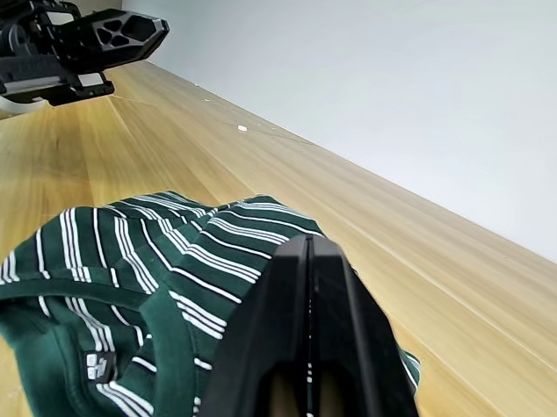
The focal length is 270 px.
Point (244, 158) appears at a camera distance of 525 millimetres.
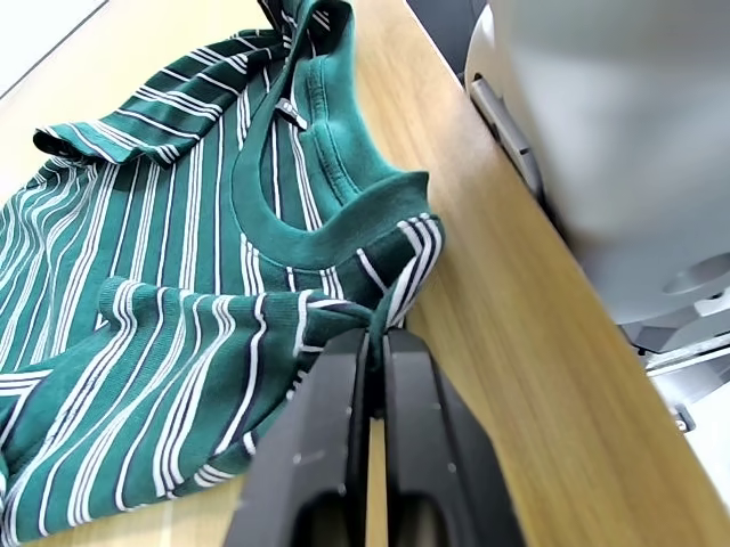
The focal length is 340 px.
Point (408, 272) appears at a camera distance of 102 millimetres.
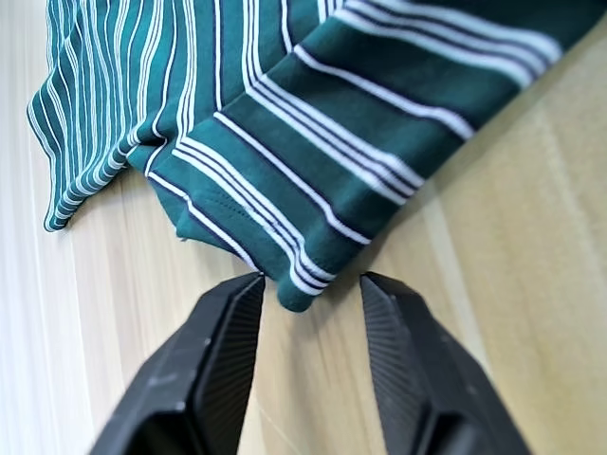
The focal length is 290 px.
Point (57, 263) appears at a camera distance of 271 millimetres.
